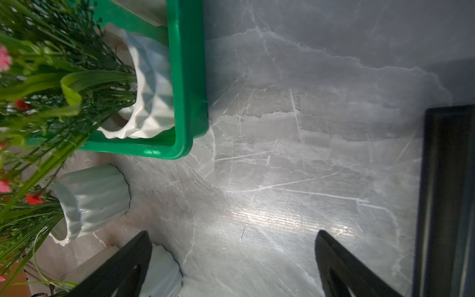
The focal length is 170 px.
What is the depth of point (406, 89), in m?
0.129
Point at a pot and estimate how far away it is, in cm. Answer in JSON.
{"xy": [91, 191], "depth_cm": 23.6}
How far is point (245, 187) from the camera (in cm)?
19.5
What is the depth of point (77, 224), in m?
0.220
